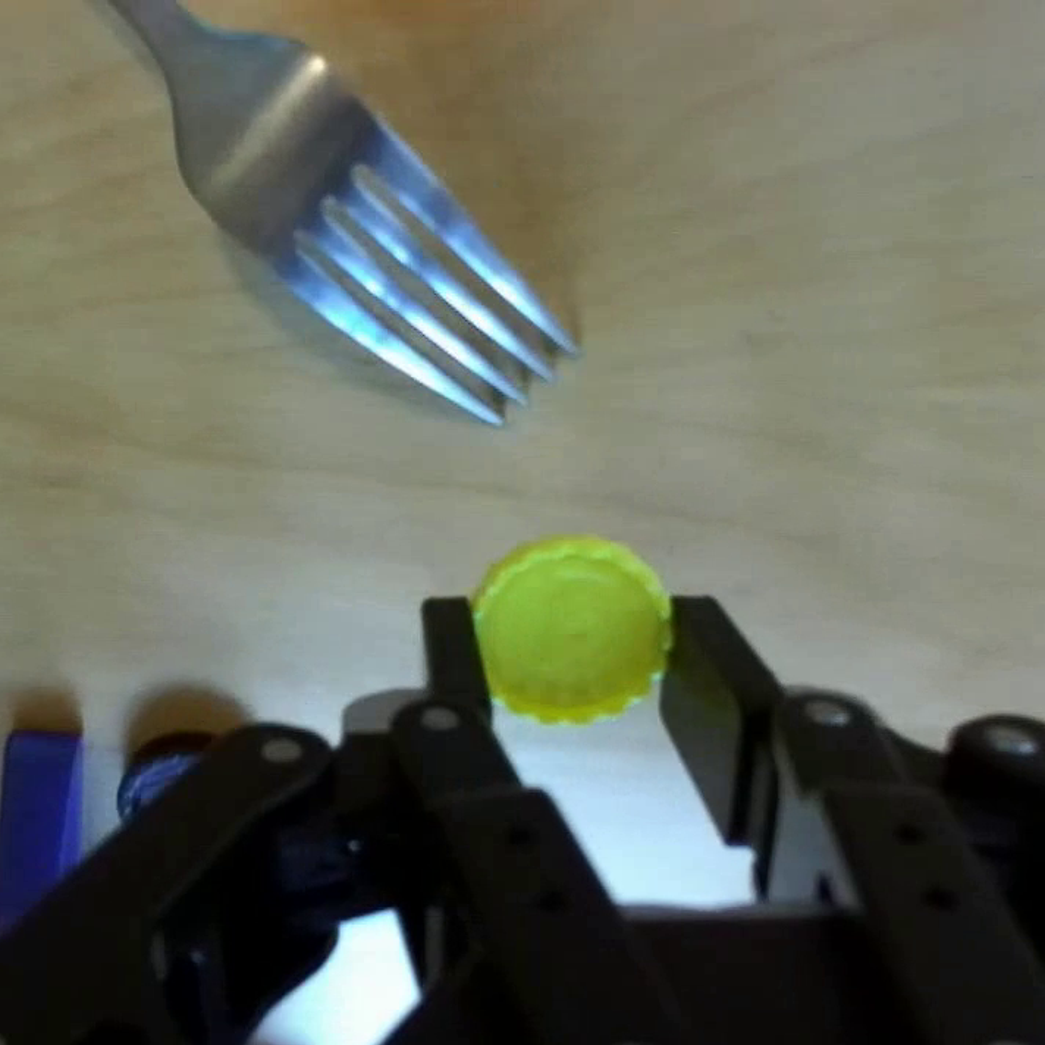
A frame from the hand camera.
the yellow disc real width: 1.1 inches
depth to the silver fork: 6.3 inches
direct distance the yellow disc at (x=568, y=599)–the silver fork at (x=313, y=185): 2.8 inches
